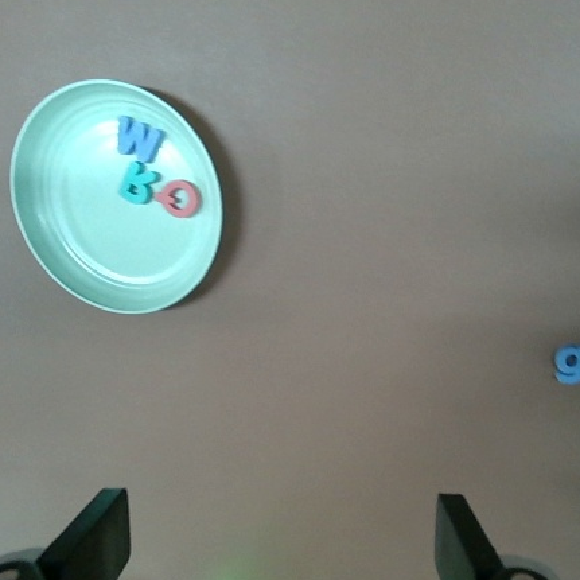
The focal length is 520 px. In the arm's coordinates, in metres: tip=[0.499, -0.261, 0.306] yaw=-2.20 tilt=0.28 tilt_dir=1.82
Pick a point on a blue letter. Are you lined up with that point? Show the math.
Blue letter: pixel (137, 135)
Spot straight below the gripper: (369, 286)
Error right in the image ~ -0.197 m
Error up in the image ~ 0.130 m
Image right, in the arm's axes = (cos(yaw), sin(yaw)) = (cos(-2.20), sin(-2.20)) = (-0.589, -0.808)
Image up, in the arm's axes = (-sin(yaw), cos(yaw)) = (0.808, -0.589)
Move = error right * image right + error up * image up = -0.197 * (-0.589, -0.808) + 0.130 * (0.808, -0.589) = (0.221, 0.083) m
Goal = tip + move = (0.499, -0.261) + (0.221, 0.083) = (0.720, -0.178) m
Length of the move = sqrt(0.221**2 + 0.083**2) = 0.236 m
Lined up (within 0.02 m)? 0.236 >= 0.02, so no
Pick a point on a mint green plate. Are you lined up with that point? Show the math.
Mint green plate: pixel (131, 259)
Spot straight below the gripper: (369, 286)
Error right in the image ~ -0.221 m
Error up in the image ~ 0.022 m
Image right, in the arm's axes = (cos(yaw), sin(yaw)) = (cos(-2.20), sin(-2.20)) = (-0.589, -0.808)
Image up, in the arm's axes = (-sin(yaw), cos(yaw)) = (0.808, -0.589)
Move = error right * image right + error up * image up = -0.221 * (-0.589, -0.808) + 0.022 * (0.808, -0.589) = (0.148, 0.166) m
Goal = tip + move = (0.499, -0.261) + (0.148, 0.166) = (0.647, -0.095) m
Length of the move = sqrt(0.148**2 + 0.166**2) = 0.222 m
Lined up (within 0.02 m)? 0.222 >= 0.02, so no
